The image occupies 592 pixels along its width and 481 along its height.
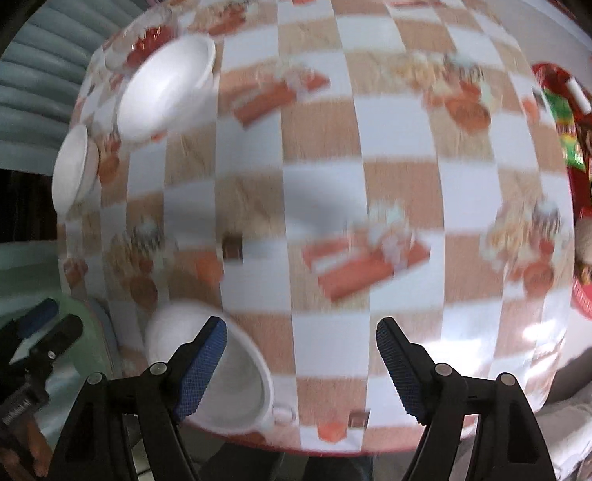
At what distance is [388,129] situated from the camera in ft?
0.580

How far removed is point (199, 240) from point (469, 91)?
31.2cm

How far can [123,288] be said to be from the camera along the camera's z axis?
0.251 metres

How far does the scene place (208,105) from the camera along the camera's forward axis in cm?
21.2

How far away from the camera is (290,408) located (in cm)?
21.0

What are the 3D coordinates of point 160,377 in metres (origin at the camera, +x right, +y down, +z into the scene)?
(-0.046, 0.046, 0.062)

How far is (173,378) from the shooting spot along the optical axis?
6.4 cm

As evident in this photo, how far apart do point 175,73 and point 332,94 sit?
200mm

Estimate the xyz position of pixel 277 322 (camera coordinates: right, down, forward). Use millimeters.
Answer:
(-17, 74, 208)

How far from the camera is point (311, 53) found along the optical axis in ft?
0.612

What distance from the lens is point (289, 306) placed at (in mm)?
205

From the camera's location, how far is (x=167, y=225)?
0.228 m

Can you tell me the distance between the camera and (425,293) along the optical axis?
0.178 metres

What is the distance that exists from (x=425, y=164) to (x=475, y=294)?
122 mm

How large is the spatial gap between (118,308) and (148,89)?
29.9cm

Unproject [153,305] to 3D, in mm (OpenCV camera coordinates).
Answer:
(-167, 73, 238)

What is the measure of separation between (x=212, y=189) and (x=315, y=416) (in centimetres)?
25.3

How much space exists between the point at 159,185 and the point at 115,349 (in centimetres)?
25.3
